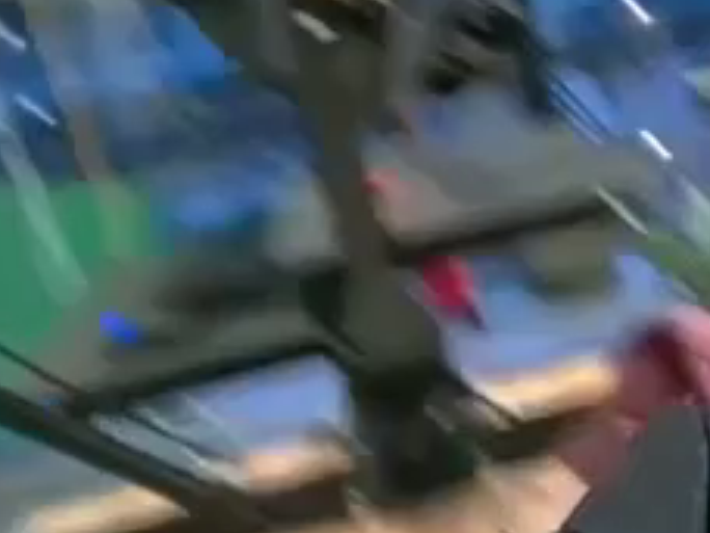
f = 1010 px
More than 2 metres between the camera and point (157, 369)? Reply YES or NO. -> NO
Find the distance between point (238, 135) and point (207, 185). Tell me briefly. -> Around 0.23 metres.
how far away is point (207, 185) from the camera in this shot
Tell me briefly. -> The camera is 4.12 metres from point (207, 185).
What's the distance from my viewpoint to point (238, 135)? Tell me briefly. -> About 4.08 metres.
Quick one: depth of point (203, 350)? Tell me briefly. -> About 1.22 metres from the camera.
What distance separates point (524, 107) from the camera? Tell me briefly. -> I'd say 1.70 metres.
